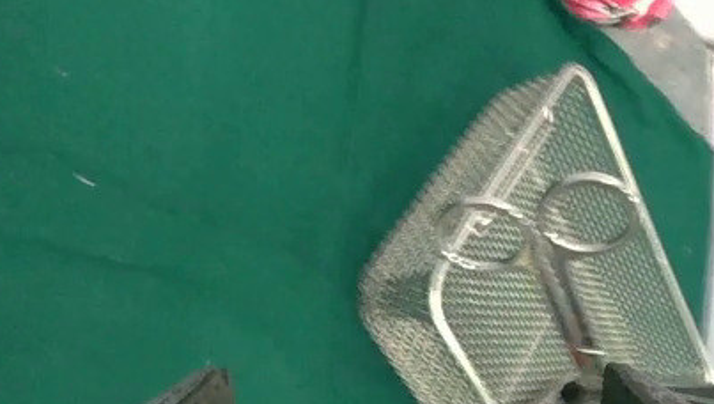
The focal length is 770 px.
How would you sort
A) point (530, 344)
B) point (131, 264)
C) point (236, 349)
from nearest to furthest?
point (131, 264)
point (236, 349)
point (530, 344)

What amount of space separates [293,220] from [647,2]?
0.392 metres

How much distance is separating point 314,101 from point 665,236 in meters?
0.470

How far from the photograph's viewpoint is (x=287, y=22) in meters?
0.442

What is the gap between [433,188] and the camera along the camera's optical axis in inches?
19.53

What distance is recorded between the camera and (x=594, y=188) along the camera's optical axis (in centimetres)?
59.9

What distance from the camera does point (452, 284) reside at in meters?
0.516

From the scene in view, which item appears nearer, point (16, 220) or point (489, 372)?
point (16, 220)

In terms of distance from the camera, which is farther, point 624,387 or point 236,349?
point 236,349

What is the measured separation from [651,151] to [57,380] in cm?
61.1

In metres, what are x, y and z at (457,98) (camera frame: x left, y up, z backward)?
(-0.072, 0.072, -0.543)

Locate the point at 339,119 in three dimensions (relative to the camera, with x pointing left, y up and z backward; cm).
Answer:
(0.9, 4.7, -46.0)

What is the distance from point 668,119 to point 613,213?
228 millimetres

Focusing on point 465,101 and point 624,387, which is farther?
point 465,101

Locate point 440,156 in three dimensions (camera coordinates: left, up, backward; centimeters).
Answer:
(-5.7, 3.0, -52.2)

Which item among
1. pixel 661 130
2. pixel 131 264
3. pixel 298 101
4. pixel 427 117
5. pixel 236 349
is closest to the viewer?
pixel 131 264

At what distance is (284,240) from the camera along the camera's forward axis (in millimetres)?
421

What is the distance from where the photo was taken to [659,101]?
2.510ft

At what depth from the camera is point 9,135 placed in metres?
0.330

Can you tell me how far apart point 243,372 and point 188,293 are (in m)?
0.051

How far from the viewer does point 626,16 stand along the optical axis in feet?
2.130

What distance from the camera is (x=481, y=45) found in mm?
567

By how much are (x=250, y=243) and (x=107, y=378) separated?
101mm
